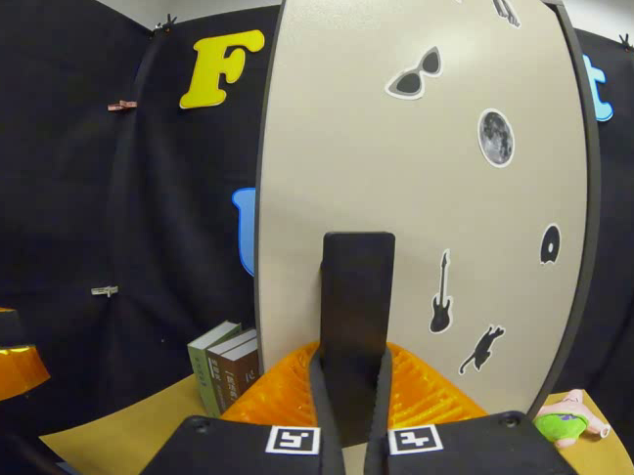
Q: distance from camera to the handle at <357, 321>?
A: 0.153 m.
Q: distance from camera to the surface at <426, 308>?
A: 0.215 m.
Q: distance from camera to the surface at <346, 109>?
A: 0.175 m.
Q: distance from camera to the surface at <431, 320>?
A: 0.220 m.
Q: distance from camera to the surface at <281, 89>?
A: 0.160 m.
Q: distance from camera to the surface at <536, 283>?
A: 0.261 m.
